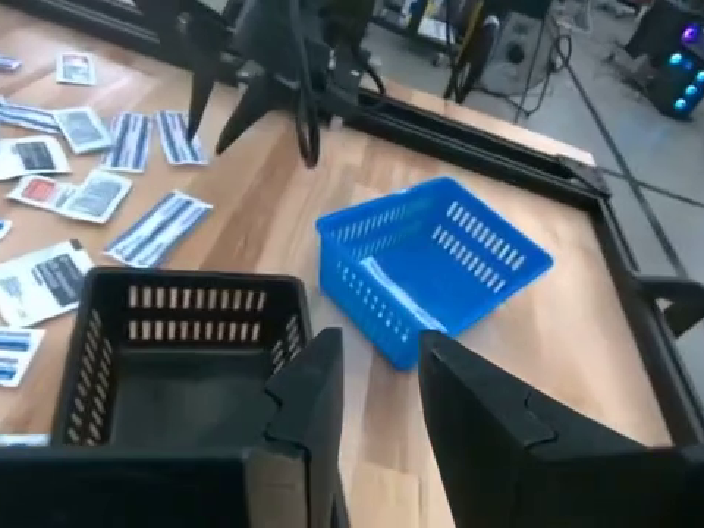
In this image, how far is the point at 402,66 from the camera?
2.977 meters

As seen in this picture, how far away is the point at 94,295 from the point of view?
232mm

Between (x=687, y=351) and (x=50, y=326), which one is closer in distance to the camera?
(x=50, y=326)

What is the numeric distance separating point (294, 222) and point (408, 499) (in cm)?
22.6

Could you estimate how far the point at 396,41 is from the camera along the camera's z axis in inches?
130.31

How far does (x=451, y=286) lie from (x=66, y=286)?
27.5cm

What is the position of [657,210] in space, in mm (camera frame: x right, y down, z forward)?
(1688, -296, 2664)

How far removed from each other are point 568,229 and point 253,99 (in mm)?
357

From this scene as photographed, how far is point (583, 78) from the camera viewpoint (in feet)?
13.175

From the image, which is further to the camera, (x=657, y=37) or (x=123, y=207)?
(x=657, y=37)

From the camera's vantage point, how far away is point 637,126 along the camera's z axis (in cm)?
355.2

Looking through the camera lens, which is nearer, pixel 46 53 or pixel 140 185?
pixel 140 185

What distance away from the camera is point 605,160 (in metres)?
2.963

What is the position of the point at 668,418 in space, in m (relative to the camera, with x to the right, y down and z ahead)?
(0.233, 0.114, 0.354)

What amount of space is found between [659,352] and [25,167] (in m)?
0.512

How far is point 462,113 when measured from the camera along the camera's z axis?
25.97 inches

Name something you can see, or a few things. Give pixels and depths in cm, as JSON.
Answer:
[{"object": "black basket", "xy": [184, 352], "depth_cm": 27.8}]

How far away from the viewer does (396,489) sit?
259 mm
